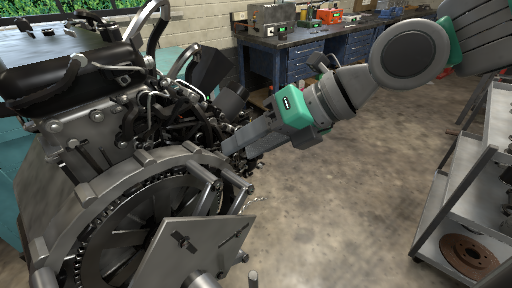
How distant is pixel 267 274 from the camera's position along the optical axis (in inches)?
49.18

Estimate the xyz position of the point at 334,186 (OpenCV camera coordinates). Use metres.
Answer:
(0.622, 0.337, 1.761)

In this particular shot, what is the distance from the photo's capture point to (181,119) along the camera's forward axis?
486 millimetres

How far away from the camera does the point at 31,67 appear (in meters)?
0.304

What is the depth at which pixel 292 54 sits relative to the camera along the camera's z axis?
6.747ft

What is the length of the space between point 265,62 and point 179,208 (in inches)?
80.09

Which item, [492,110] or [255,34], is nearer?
[492,110]

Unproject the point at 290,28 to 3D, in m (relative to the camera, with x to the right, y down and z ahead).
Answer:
(0.346, -1.159, 2.229)

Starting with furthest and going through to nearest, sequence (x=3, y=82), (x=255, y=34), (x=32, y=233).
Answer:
1. (x=255, y=34)
2. (x=32, y=233)
3. (x=3, y=82)

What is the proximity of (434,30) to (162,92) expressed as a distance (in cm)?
43.1

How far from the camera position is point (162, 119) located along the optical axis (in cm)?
44.6

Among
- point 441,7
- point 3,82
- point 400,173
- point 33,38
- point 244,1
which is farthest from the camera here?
point 244,1

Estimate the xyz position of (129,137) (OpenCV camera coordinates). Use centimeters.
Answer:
(-22.7, -1.2, 39.9)

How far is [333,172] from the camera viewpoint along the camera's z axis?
1.887 meters

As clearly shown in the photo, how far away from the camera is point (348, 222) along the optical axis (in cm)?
150.0

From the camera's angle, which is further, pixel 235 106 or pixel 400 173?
pixel 400 173

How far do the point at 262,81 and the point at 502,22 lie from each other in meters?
2.866

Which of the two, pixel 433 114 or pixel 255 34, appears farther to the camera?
pixel 433 114

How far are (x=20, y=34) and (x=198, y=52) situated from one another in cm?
38.4

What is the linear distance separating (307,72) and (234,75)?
2.860 ft

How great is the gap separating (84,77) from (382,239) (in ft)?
5.423

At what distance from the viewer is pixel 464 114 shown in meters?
2.342

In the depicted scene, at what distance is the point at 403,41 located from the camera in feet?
0.738
